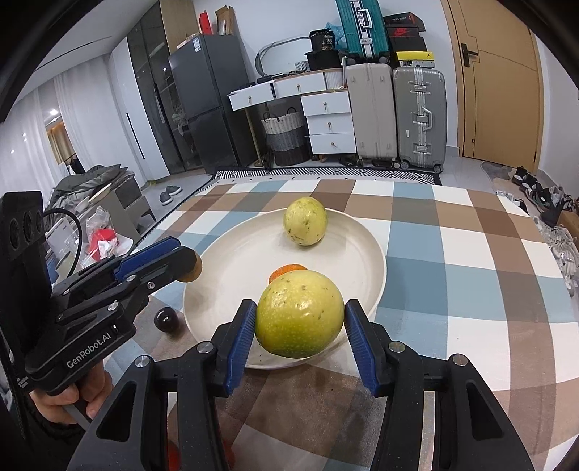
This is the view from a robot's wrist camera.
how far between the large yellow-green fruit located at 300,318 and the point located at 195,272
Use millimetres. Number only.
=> 129
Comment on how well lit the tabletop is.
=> The tabletop is brightly and evenly lit.
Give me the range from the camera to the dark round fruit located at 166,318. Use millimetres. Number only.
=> 209
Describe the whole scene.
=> Black gripper fingers hold a round yellow-green fruit over a white plate on a table with a checked cloth, and more fruit is on and around the plate. Another black gripper reaches in from the left. Behind the table are suitcases, white drawers, dark cabinets and a wooden door.
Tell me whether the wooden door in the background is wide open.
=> No, the wooden door is closed.
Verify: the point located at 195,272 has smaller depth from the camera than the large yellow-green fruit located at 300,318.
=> no
